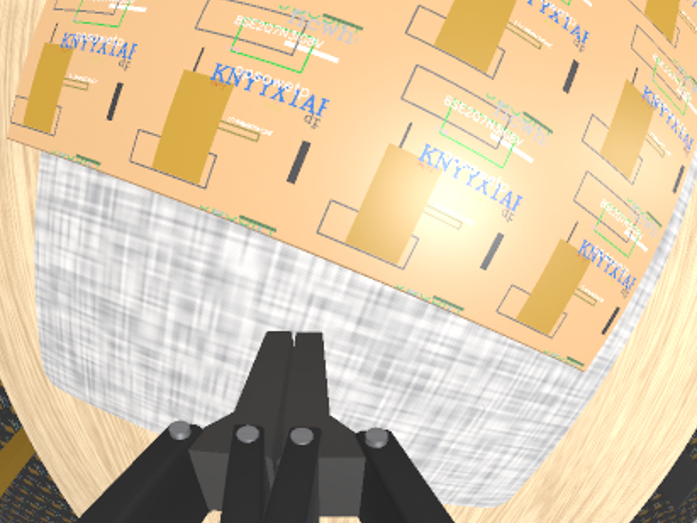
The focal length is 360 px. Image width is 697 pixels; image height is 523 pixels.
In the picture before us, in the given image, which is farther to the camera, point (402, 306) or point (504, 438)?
point (504, 438)

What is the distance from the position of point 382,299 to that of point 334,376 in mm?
56

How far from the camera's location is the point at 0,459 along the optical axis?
1.168m

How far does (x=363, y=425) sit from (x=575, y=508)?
28.4cm

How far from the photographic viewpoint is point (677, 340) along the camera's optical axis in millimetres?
212

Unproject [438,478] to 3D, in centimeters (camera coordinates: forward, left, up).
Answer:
(24.1, -7.2, -16.5)

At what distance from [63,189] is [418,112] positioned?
207 mm

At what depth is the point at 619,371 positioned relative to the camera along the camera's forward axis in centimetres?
21.7

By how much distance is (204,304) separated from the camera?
19.5cm

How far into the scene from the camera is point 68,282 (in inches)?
7.45

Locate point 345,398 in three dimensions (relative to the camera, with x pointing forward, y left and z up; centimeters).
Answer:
(21.5, 0.2, -8.4)

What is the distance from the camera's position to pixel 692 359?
0.219 meters

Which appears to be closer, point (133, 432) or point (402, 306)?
point (402, 306)

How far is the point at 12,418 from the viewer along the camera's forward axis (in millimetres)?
1432

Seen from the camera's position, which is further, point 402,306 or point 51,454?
point 51,454

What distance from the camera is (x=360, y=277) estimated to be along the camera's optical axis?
7.55 inches

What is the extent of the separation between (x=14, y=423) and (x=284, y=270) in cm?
262.4
